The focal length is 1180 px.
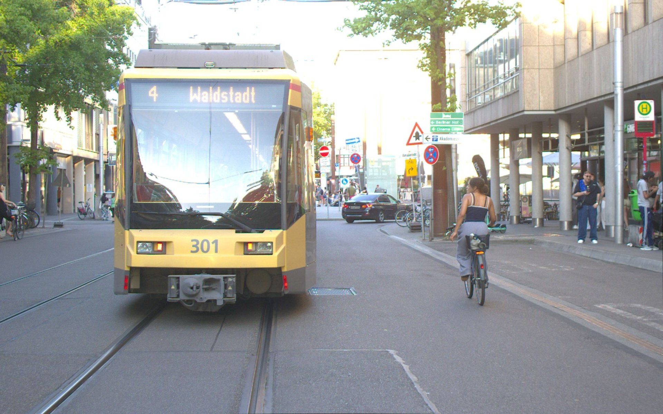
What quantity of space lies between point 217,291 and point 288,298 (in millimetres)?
2749

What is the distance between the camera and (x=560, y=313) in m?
15.5

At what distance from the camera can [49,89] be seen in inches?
1787

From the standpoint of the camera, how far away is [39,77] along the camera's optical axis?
4575 centimetres

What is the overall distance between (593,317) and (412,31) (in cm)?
1917

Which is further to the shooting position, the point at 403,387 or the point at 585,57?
the point at 585,57

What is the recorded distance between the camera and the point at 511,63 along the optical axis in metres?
43.7

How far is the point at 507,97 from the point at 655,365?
108ft

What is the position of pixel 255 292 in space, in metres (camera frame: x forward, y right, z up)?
(14.61, -0.91, -1.10)

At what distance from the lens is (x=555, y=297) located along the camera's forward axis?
58.1 feet

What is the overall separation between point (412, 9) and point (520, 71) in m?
9.34

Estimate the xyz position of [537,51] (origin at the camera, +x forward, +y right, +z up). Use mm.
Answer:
(38128, 6710, 4862)

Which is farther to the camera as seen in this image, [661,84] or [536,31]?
[536,31]

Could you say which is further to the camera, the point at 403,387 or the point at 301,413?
the point at 403,387

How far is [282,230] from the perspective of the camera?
527 inches

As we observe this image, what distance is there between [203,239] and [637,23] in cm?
2107

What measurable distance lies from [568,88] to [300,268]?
25.8 m

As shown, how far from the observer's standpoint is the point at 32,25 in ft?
113

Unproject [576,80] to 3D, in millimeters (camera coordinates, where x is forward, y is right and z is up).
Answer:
(36470, 7607, 3756)

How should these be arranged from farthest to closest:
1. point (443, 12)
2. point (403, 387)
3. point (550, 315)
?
1. point (443, 12)
2. point (550, 315)
3. point (403, 387)

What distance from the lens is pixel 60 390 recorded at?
9296mm

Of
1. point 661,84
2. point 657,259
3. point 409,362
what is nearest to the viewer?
point 409,362

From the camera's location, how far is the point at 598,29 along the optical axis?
3456 centimetres
